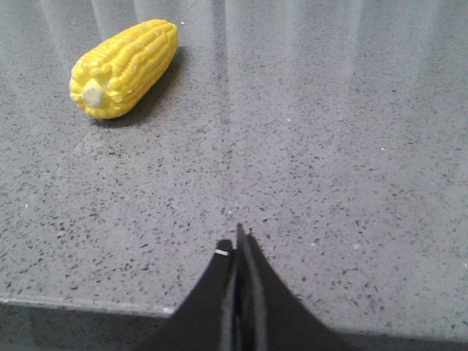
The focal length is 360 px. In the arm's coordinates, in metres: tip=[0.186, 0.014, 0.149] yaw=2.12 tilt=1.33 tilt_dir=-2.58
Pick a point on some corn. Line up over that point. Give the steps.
Corn: at (112, 76)
Spot straight below the gripper: (247, 336)
Gap right in the picture ≈ -0.087 m
Gap up in the picture ≈ 0.167 m
Picture right, in the arm's axes = (cos(yaw), sin(yaw)) = (cos(2.12), sin(2.12)) = (-0.522, 0.853)
Picture up, in the arm's axes = (-sin(yaw), cos(yaw)) = (-0.853, -0.522)
Move = gap right × picture right + gap up × picture up = -0.087 × (-0.522, 0.853) + 0.167 × (-0.853, -0.522) = (-0.097, -0.161) m
Target = tip + move = (0.186, 0.014) + (-0.097, -0.161) = (0.089, -0.147) m
Distance to move = √((-0.097)² + (-0.161)²) = 0.188 m
Lined up already (within 0.02 m)? 0.188 ≥ 0.02, so no
